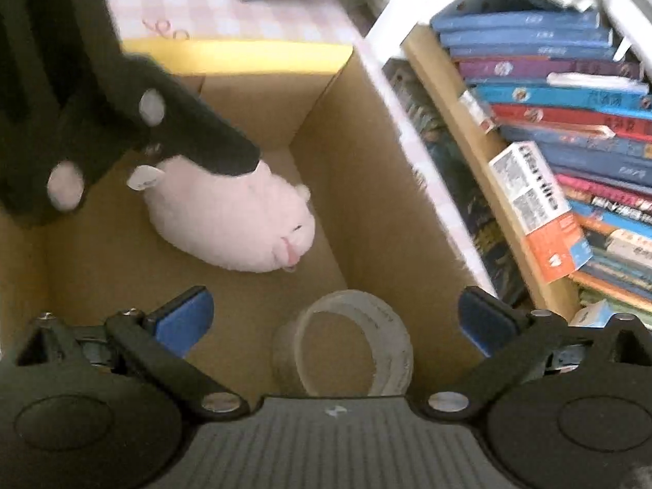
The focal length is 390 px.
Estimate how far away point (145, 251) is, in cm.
22.7
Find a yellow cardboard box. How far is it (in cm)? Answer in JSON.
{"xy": [254, 56], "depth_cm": 21.0}
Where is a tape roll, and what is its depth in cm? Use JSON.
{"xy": [343, 344], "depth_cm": 25.5}
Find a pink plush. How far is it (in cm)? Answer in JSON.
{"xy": [242, 216], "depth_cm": 21.1}
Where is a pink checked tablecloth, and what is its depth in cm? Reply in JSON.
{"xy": [202, 4], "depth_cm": 37.5}
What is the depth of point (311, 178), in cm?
30.3
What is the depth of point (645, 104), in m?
0.279
